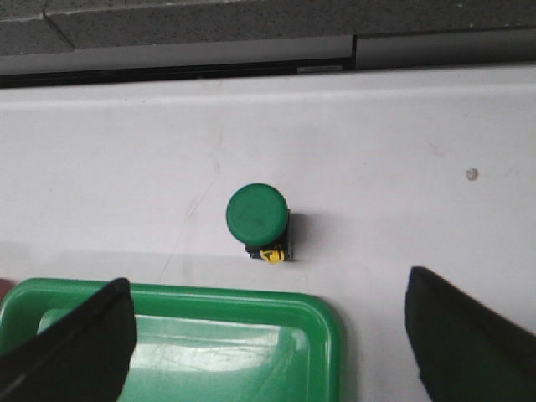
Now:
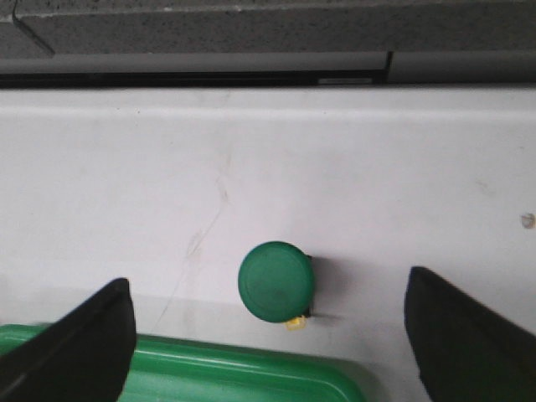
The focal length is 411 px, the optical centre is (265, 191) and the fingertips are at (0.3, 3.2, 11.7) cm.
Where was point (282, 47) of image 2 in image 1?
[263, 34]
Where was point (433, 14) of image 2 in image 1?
[380, 0]
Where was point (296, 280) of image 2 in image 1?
[272, 211]
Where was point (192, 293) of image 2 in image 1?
[190, 249]
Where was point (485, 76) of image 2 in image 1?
[435, 59]
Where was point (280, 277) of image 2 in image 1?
[259, 209]
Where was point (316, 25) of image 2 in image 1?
[289, 13]
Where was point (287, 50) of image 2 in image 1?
[267, 37]
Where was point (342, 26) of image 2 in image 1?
[309, 13]
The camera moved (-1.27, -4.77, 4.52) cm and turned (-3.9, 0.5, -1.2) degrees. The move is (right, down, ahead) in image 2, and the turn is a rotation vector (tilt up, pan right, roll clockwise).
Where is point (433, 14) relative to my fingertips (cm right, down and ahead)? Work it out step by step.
Same point in image 1: (380, 0)
Lens distortion: small
Corrected for the turn = (380, 0) rotated by (3.9, -0.5, 1.2) degrees = (384, -32)
Disparity in x = 384 - 433 = -49 px
Pixels from centre = 384 - 265 = 119 px
Depth = (focal length · move right - pixels from centre · move ahead) / disparity = (411 · (-1.27) - 119 · 4.52) / (-49) = (-521.97 - 537.88) / (-49) = -1059.85 / (-49) = 21.6 cm
Right of the camera ≈ 8.7 cm
Down from the camera ≈ -9.2 cm
Offset = (right, down, depth) - fingertips = (8.7, -9.2, 21.6) - (0.3, 3.2, 11.7) = (8.4, -12.4, 9.9) cm
Between the fingers? no
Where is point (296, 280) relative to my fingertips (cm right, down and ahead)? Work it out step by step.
Same point in image 1: (272, 211)
Lens distortion: small
Corrected for the turn = (272, 211) rotated by (3.9, -0.5, 1.2) degrees = (268, 183)
Disparity in y = 183 - 280 = -97 px
Pixels from centre = 183 - 191 = -8 px
Depth = (focal length · move down - pixels from centre · move ahead) / disparity = (411 · (-4.77) - (-8) · 4.52) / (-97) = (-1960.47 - (-36.16)) / (-97) = -1924.31 / (-97) = 19.8 cm
Right of the camera = (x - centre x) · depth / focal length = (296 - 265) · 19.8 / 411 = 1.5 cm
Down from the camera = (y - centre y) · depth / focal length = (280 - 191) · 19.8 / 411 = 4.3 cm
Offset = (right, down, depth) - fingertips = (1.5, 4.3, 19.8) - (0.3, 3.2, 11.7) = (1.2, 1.1, 8.1) cm
Between the fingers? no
